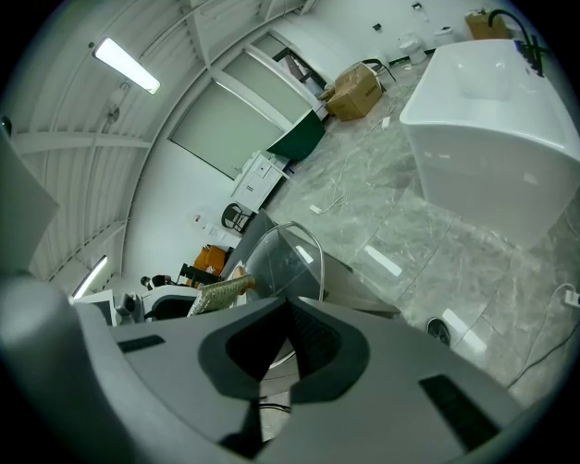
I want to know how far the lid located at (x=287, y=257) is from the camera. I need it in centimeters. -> 28.2
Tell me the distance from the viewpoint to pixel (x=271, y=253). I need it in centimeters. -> 33.3
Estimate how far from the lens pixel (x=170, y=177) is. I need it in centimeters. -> 232.5
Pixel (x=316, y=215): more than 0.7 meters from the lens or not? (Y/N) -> Y.
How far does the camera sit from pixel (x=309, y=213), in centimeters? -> 163.1
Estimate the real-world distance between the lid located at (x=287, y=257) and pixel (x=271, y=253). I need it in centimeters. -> 6.4
